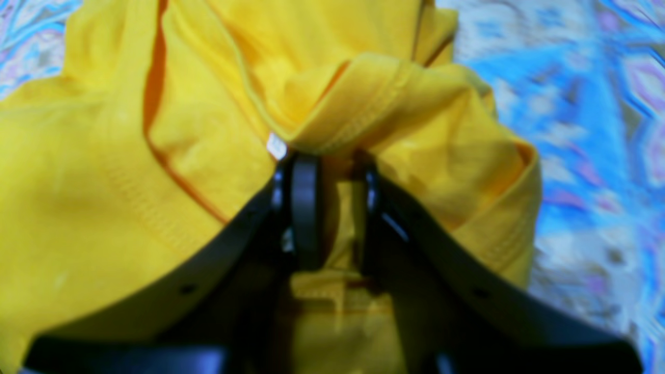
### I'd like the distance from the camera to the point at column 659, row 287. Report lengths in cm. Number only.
12.5

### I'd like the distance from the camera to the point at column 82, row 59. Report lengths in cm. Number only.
15.0

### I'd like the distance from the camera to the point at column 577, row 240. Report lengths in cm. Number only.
13.1

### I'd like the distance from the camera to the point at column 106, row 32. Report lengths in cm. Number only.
15.0

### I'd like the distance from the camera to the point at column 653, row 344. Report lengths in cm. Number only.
12.1

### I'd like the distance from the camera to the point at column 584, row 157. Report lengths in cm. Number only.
13.7

